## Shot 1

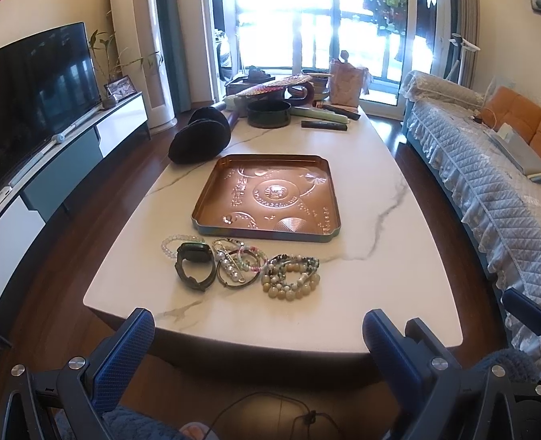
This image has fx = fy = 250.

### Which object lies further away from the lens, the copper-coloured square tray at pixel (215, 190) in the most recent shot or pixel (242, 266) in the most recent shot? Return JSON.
{"value": "copper-coloured square tray at pixel (215, 190) in the most recent shot"}

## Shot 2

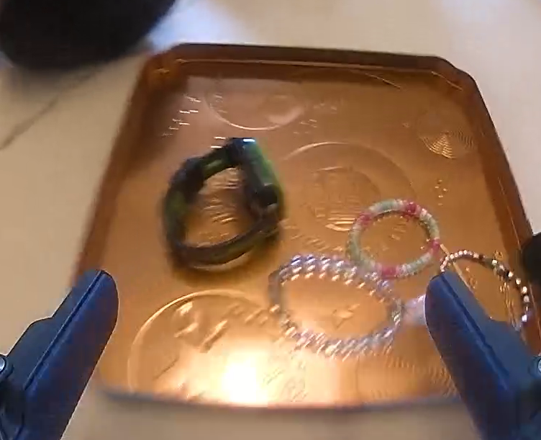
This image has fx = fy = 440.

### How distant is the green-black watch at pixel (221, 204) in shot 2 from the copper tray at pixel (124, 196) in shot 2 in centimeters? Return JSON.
{"value_cm": 5.9}

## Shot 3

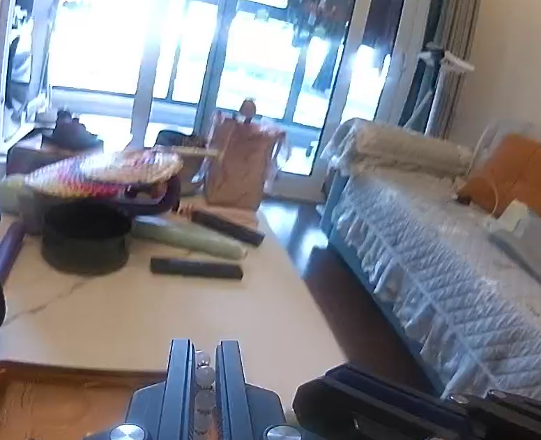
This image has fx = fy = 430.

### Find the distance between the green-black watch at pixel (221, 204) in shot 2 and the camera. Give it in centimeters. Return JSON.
{"value_cm": 25.4}

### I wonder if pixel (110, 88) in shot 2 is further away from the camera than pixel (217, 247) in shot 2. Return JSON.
{"value": true}

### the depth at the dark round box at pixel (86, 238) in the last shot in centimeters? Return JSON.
{"value_cm": 58.3}

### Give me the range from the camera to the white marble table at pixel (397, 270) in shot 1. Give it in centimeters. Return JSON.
{"value_cm": 34.7}

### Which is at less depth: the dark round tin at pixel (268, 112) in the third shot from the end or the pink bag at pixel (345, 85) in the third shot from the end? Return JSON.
{"value": "dark round tin"}

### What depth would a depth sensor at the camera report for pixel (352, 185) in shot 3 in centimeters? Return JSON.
{"value_cm": 172.3}

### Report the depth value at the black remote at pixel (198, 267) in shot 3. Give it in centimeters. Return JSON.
{"value_cm": 67.0}

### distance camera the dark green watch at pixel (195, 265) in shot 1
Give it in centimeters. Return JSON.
{"value_cm": 35.7}

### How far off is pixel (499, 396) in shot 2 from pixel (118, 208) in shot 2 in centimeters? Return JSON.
{"value_cm": 22.3}

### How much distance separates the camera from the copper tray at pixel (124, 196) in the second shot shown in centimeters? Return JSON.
{"value_cm": 25.3}

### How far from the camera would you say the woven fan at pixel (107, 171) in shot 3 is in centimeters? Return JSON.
{"value_cm": 62.7}

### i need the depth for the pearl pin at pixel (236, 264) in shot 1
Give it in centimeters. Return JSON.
{"value_cm": 35.8}

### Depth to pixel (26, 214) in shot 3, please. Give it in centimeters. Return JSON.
{"value_cm": 61.2}

